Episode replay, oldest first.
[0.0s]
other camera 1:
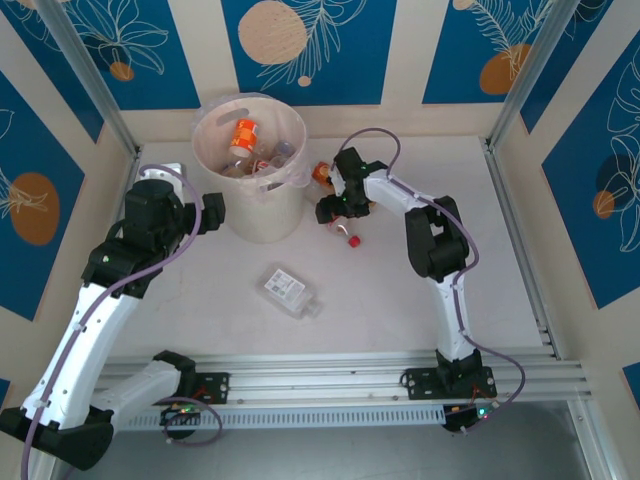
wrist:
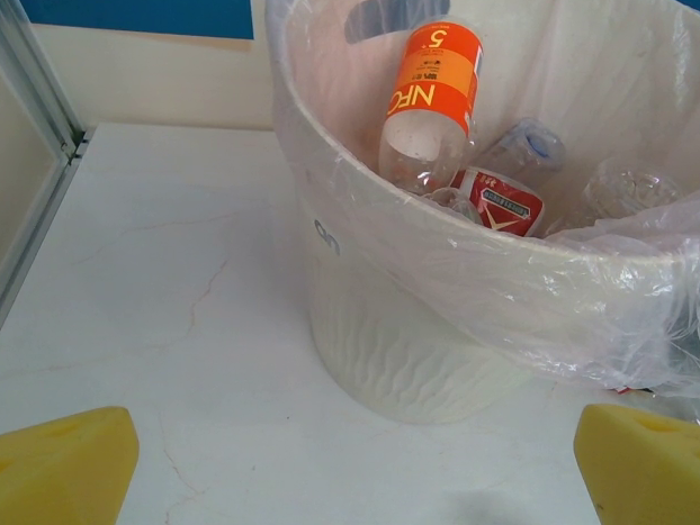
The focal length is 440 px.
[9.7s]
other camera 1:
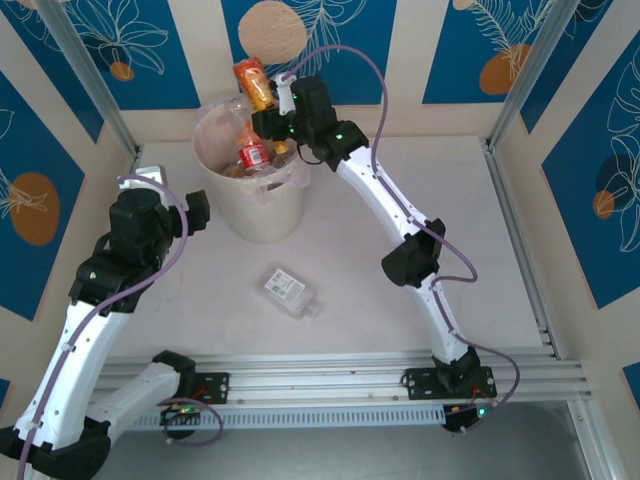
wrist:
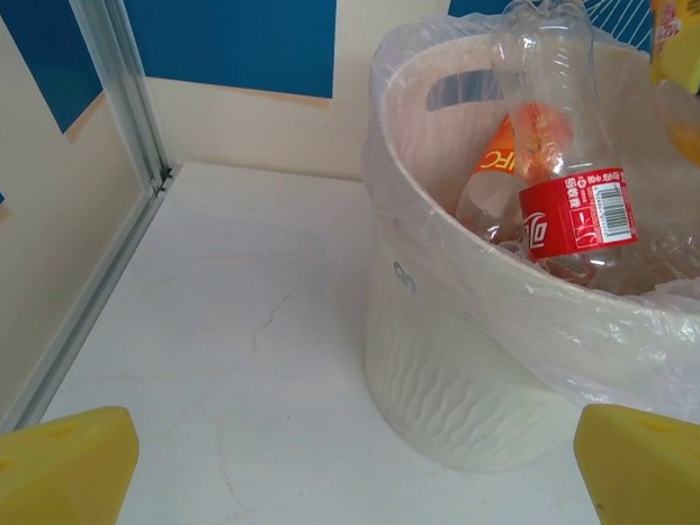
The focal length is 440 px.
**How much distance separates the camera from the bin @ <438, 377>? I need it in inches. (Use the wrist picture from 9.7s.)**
It's roughly 11.6 inches from the lens.

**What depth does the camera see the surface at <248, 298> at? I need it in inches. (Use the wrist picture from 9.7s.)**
Roughly 20.6 inches.

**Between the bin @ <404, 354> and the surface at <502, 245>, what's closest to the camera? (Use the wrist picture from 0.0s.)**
Closer: the surface at <502, 245>

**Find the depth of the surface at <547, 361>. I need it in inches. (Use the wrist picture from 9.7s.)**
7.8 inches from the camera.

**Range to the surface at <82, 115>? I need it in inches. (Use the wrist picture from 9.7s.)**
Looks like 20.4 inches.

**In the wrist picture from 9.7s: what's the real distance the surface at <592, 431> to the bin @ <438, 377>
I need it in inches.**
Straight line: 8.3 inches.

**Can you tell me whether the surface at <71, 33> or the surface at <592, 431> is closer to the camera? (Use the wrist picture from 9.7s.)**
The surface at <592, 431> is closer.

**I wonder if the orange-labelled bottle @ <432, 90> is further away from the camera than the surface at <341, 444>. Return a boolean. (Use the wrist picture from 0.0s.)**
False

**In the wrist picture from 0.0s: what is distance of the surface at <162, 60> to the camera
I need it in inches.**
Its depth is about 21.1 inches.

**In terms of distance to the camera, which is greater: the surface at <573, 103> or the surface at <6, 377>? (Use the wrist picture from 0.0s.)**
The surface at <6, 377> is further.

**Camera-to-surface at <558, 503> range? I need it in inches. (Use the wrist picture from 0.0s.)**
Close to 14.9 inches.

